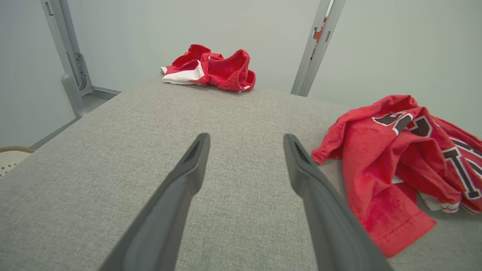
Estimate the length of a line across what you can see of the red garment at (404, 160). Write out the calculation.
Actual size ≈ 15.8 cm
Endpoints: (365, 107), (440, 209)
Size in the image = √((440 − 365)² + (209 − 107)²) = 127 px
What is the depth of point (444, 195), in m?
0.188
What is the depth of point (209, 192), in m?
0.199
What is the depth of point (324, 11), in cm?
60.5
